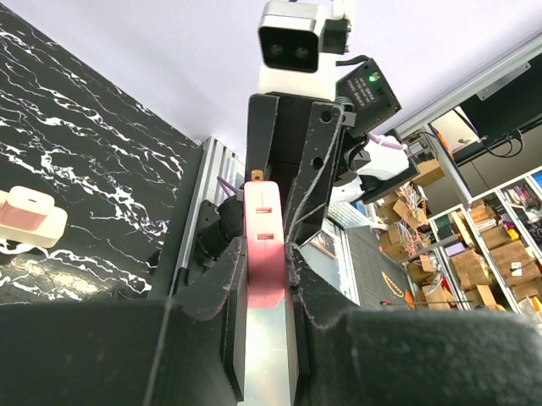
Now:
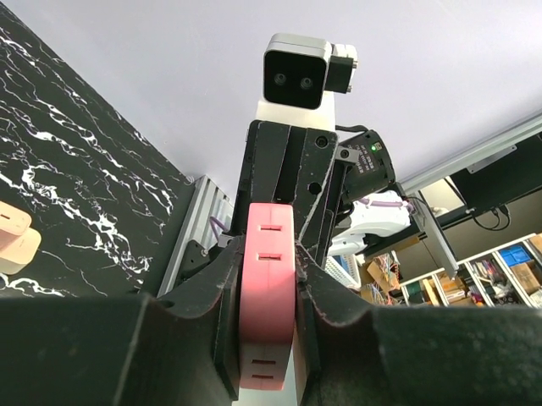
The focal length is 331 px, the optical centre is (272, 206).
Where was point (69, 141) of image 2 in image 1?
[77, 123]
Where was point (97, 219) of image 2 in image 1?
[114, 192]
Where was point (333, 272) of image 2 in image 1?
[348, 215]
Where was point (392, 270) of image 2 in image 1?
[419, 206]
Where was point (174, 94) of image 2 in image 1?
[167, 60]
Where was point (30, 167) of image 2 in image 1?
[47, 153]
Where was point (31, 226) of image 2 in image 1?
[56, 205]
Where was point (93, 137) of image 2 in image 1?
[98, 115]
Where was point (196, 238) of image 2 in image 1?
[208, 198]
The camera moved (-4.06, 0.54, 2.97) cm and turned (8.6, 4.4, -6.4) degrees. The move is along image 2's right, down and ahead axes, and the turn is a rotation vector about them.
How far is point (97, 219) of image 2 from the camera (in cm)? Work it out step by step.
Match in image 1: (114, 192)
Lens distortion: small
With the camera's turn undone = (114, 192) rotated by (-8.6, -4.4, 6.4) degrees = (81, 222)
Parallax in x = 81 − 97 = -16 px
Pixels from centre = 81 − 272 = -191 px
Depth = (focal length × move right − pixels from centre × move ahead) / parallax = (331 × (-4.06) − (-191) × 2.97) / (-16) = (-1343.86 − (-567.27)) / (-16) = -776.59 / (-16) = 48.5 cm
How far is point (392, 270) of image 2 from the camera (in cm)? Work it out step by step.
Match in image 1: (419, 206)
Lens distortion: small
With the camera's turn undone = (419, 206) rotated by (-8.6, -4.4, 6.4) degrees = (388, 270)
Parallax in x = 388 − 392 = -4 px, too small to triangulate
Estimated depth ≈ 409.5 cm
